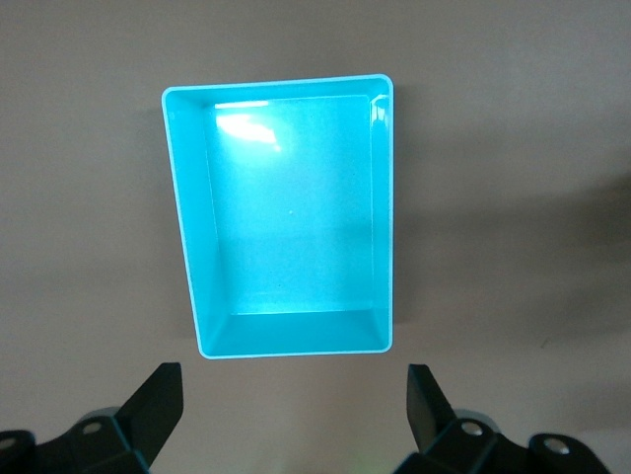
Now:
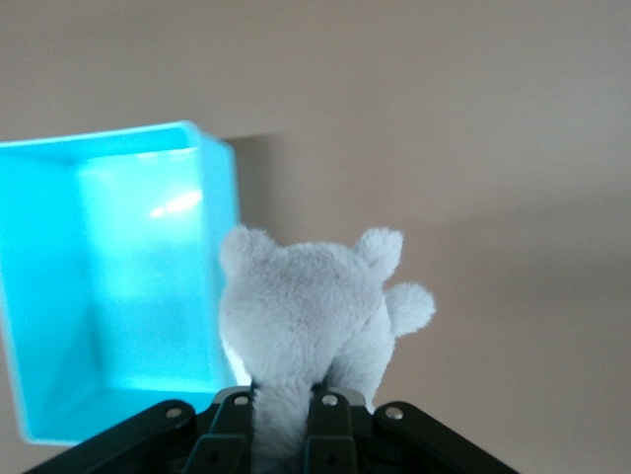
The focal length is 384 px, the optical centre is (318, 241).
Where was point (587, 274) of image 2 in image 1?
out of view
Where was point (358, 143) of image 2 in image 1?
[483, 100]
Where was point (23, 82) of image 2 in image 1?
[157, 21]
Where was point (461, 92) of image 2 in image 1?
[569, 61]
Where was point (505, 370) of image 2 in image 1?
[570, 278]
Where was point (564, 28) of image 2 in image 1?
out of view
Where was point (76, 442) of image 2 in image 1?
[252, 354]
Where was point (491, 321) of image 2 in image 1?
[566, 242]
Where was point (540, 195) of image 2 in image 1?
[614, 146]
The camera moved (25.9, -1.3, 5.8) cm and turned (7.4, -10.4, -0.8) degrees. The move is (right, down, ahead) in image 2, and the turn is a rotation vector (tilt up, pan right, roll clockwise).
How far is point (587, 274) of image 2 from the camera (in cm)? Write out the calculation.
Match in image 1: out of view, so can't triangulate
Estimated depth ≈ 38.1 cm
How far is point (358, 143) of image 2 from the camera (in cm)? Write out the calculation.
Match in image 1: (483, 100)
Lens distortion: small
Corrected for the turn = (483, 100) rotated by (-7.4, 10.4, 0.8) degrees = (567, 146)
Shift in x = 567 − 358 = 209 px
Pixels from centre = 567 − 318 = 249 px
Depth = (focal length × move right − pixels from centre × move ahead) ÷ shift = (384 × 25.9 − 249 × 5.8) ÷ 209 = (9945.6 − 1444.2) ÷ 209 = 8501.4 ÷ 209 = 40.7 cm
